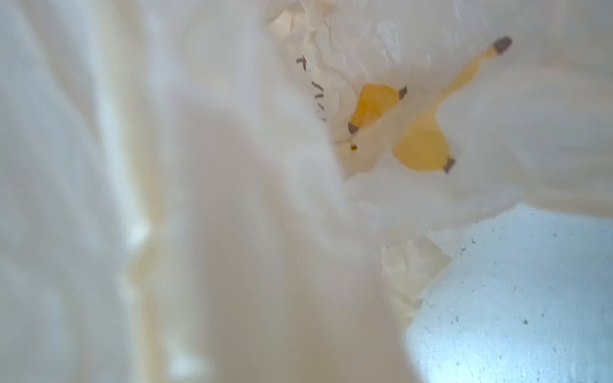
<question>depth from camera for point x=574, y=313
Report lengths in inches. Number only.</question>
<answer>7.7</answer>
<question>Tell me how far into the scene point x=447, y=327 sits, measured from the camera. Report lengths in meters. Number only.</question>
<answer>0.229</answer>
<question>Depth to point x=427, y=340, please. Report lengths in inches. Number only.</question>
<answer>9.3</answer>
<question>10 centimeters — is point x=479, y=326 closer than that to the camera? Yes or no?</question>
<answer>no</answer>
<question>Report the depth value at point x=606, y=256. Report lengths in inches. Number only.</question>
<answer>7.4</answer>
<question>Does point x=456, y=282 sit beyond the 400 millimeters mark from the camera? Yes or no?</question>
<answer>no</answer>
